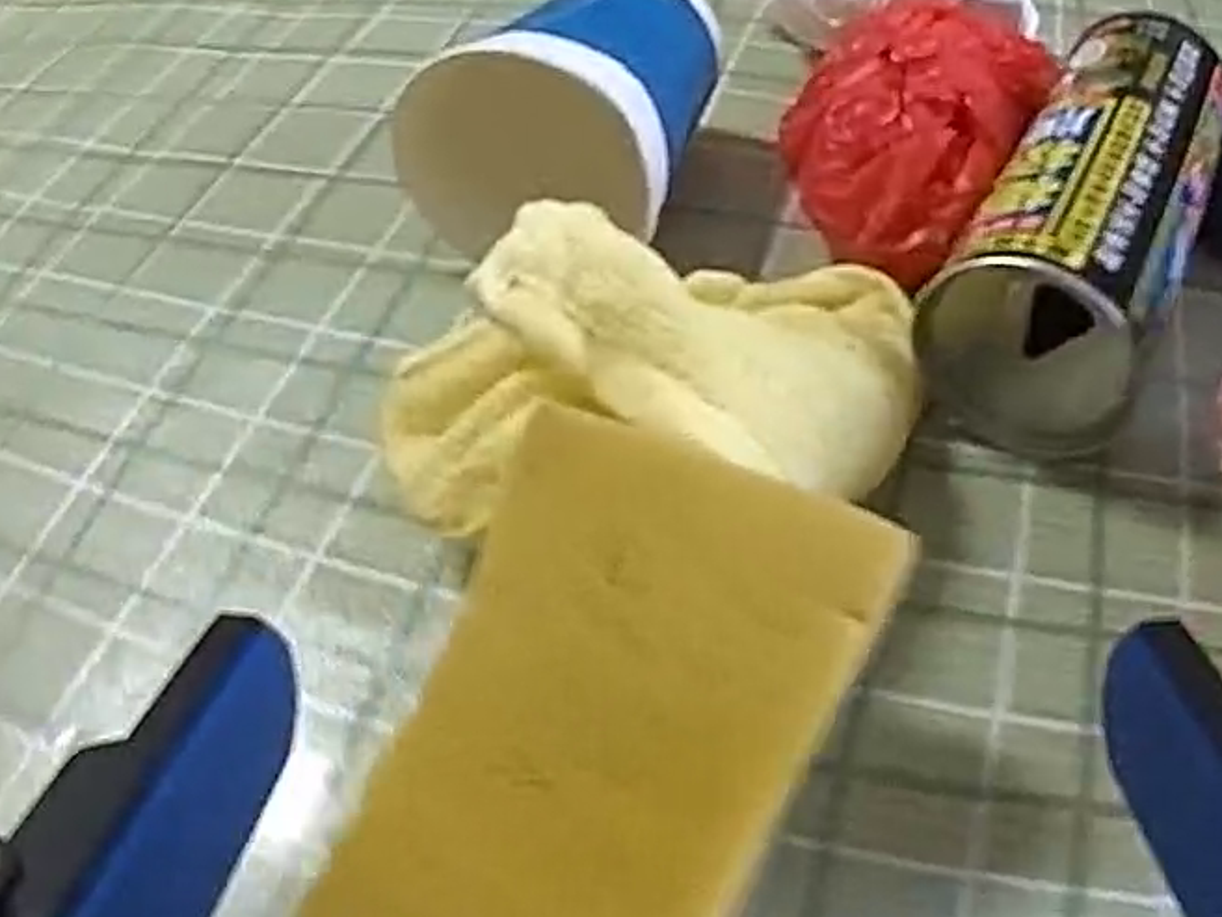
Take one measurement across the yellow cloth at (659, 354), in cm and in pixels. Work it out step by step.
Physical size ≈ 11.0 cm
Opposite edges: (391, 380), (911, 330)
Apparent size = √((911 - 391)² + (380 - 330)²) = 522 px
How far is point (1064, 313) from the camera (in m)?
0.226
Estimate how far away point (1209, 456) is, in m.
0.243
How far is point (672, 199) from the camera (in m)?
0.321
